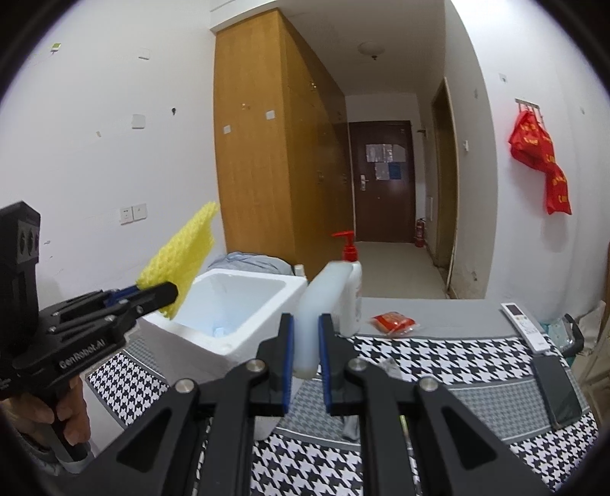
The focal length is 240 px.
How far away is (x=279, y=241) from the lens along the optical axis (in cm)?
160.8

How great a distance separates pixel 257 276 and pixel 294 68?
182.6 cm

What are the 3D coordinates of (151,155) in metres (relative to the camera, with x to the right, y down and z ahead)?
(-0.886, -0.603, 1.035)

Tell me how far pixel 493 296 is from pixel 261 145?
5.878 ft

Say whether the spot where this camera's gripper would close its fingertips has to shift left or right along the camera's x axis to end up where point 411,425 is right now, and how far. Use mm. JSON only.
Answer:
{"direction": "right", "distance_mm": 35}

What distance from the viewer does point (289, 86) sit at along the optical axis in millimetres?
1332

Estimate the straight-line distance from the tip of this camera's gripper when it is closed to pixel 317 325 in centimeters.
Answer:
0.8

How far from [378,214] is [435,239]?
4.068 feet

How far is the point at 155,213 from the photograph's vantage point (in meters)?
1.131

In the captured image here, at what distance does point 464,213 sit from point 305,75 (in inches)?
70.45

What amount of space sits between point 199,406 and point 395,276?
2650 mm

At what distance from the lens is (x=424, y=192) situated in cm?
332.6

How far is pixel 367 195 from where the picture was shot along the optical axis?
12.107 feet

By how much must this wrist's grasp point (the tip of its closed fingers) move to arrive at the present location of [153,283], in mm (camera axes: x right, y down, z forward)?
(-121, -18, 27)

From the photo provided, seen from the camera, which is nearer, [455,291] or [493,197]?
[493,197]

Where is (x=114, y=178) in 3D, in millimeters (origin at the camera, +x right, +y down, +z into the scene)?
(-973, -415, 841)

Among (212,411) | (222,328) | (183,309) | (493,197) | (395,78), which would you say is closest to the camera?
(212,411)

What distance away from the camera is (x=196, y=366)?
7.99 inches

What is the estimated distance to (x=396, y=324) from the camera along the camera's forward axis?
0.414 meters

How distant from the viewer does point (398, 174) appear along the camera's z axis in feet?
11.143

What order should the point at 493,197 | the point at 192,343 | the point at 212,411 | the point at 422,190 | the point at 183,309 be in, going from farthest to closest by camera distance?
the point at 422,190 → the point at 493,197 → the point at 183,309 → the point at 192,343 → the point at 212,411

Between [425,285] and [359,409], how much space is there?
2464 mm

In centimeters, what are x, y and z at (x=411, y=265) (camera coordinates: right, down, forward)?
(133.9, 7.1, 273.0)

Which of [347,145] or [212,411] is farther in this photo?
[347,145]

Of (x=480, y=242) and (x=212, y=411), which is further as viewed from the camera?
(x=480, y=242)

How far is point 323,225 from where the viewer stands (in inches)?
85.60

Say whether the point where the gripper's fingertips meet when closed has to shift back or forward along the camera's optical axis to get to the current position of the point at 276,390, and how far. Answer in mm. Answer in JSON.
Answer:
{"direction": "back", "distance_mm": 60}
